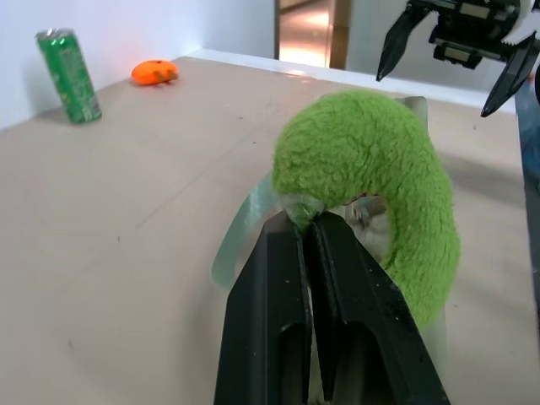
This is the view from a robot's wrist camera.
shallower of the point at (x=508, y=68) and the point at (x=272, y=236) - the point at (x=272, y=236)
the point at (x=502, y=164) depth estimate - 18in
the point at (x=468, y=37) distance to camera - 10in
